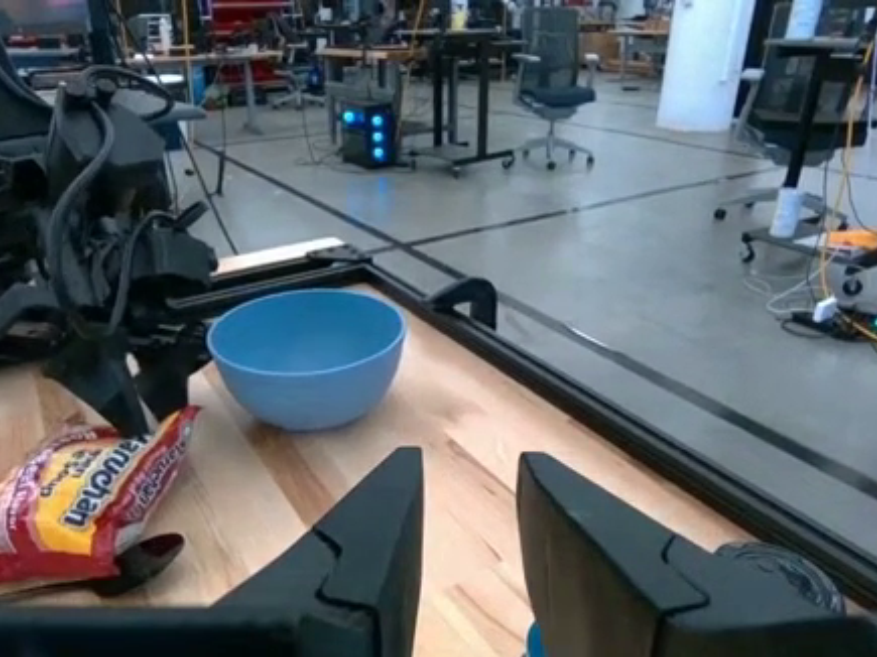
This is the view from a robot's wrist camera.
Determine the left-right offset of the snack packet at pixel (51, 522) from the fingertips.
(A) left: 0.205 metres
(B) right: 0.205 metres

(A)

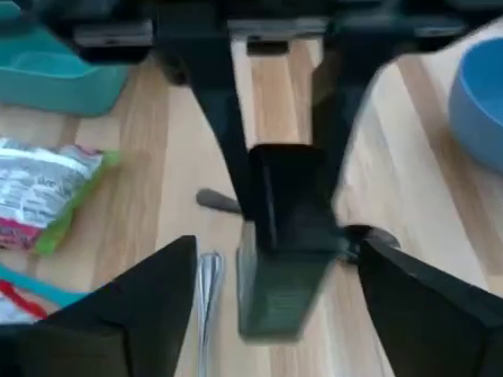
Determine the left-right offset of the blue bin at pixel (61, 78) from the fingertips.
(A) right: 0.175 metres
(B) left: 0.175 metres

(B)

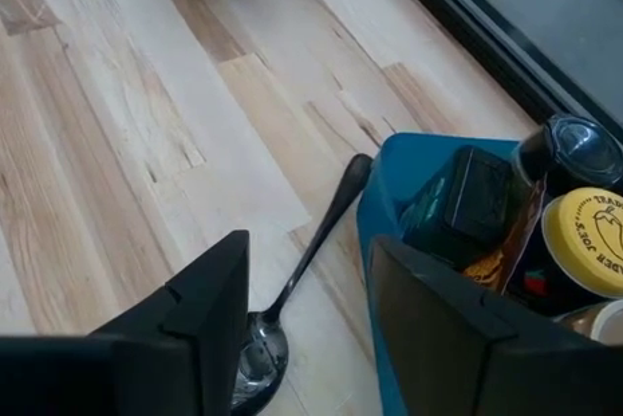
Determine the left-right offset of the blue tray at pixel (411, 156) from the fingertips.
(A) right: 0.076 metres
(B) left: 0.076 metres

(A)

